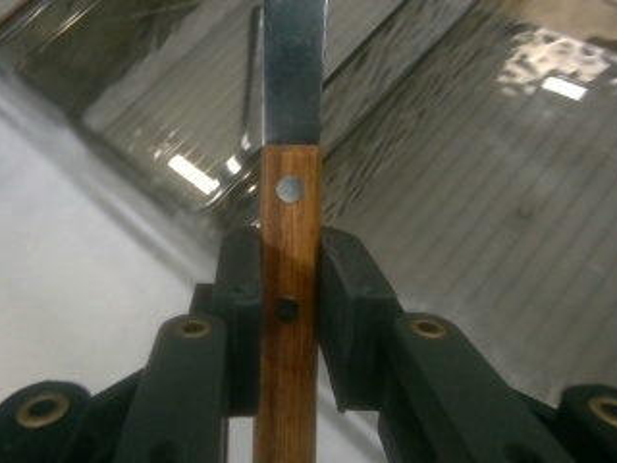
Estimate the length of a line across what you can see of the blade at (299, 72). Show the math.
Physical size ≈ 1.3 cm
Endpoints: (263, 71), (322, 73)
Size in pixels = √((322 - 263)² + (73 - 71)²) = 59 px
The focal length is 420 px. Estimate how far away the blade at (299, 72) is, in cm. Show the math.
Distance = focal length × physical size / size in pixels = 420 × 1.3 / 59 = 9.3 cm
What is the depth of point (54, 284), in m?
0.257
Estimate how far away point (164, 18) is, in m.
0.292
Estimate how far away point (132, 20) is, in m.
0.273
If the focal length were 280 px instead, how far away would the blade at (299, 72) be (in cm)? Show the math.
Distance = focal length × physical size / size in pixels = 280 × 1.3 / 59 = 6.2 cm
